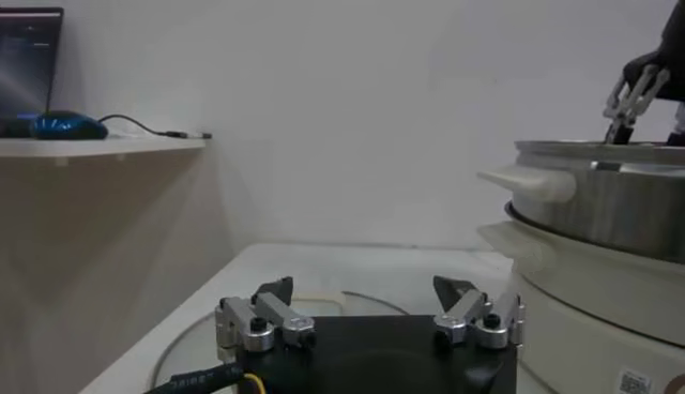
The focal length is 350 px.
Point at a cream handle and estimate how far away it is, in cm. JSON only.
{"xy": [546, 185], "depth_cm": 26.7}
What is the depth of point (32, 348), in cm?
82.0
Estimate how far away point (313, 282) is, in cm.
54.3
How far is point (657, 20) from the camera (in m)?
0.584
